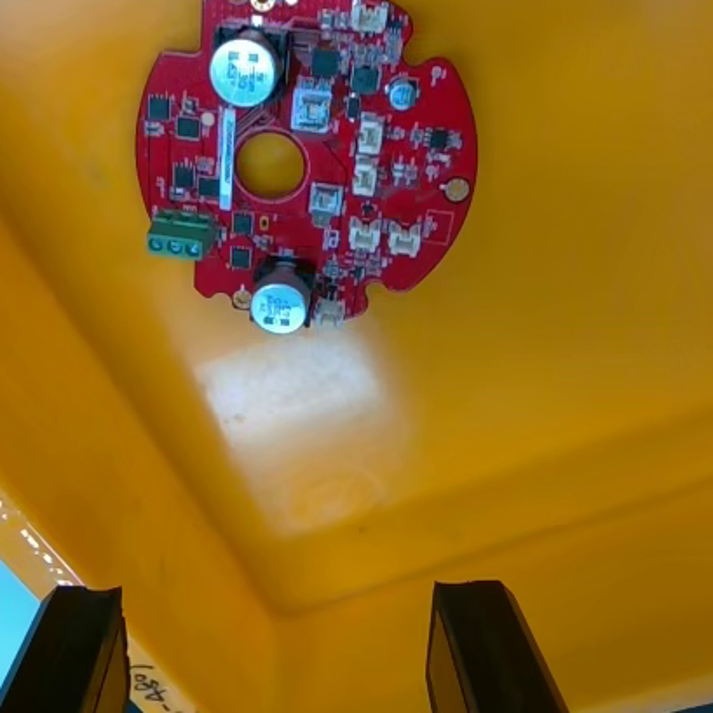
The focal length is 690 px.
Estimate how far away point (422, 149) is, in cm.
17.6
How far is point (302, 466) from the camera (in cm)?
24.9
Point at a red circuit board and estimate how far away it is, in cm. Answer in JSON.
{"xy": [311, 161], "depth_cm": 18.1}
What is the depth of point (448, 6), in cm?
17.3
